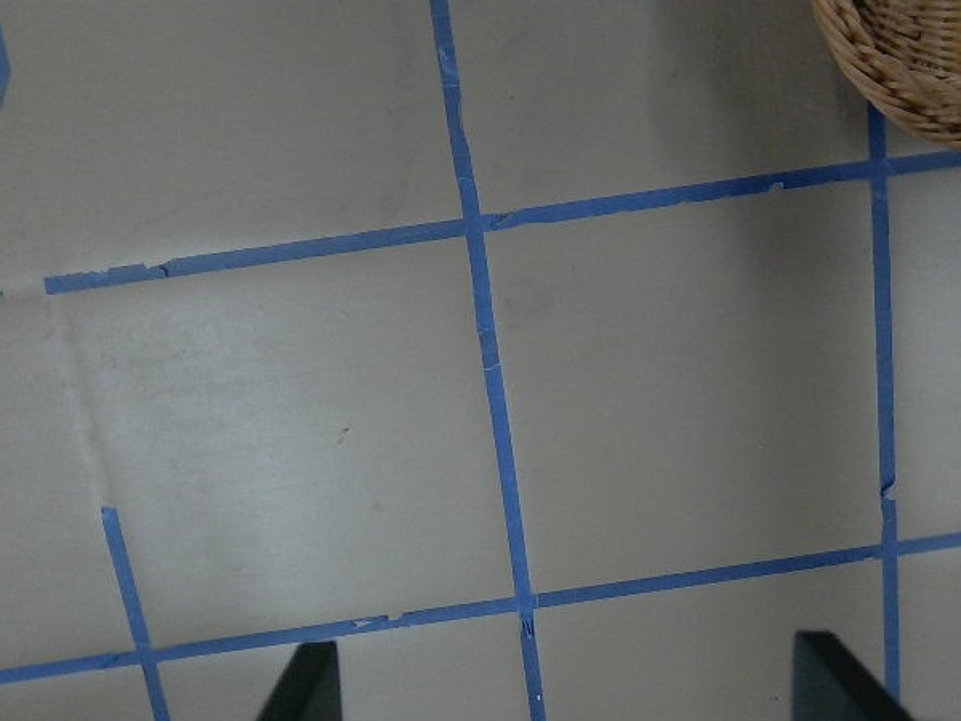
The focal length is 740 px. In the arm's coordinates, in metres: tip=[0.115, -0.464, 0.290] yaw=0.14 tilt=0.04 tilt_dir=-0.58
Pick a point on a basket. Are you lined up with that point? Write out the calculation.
Basket: pixel (931, 63)
Going straight down, the gripper lands at: (513, 414)
Gap right in the picture: about 0.233 m
Gap up in the picture: about 0.192 m
Picture right, in the arm's axes = (cos(yaw), sin(yaw)) = (cos(0.14), sin(0.14)) = (0.990, 0.140)
Picture up, in the arm's axes = (-sin(yaw), cos(yaw)) = (-0.140, 0.990)
Move = gap right * picture right + gap up * picture up = 0.233 * (0.990, 0.140) + 0.192 * (-0.140, 0.990) = (0.204, 0.223) m
Goal = tip + move = (0.115, -0.464) + (0.204, 0.223) = (0.319, -0.241) m
Length of the move = sqrt(0.204^2 + 0.223^2) = 0.302 m
Lined up (within 0.02 m)? 0.302 >= 0.02, so no
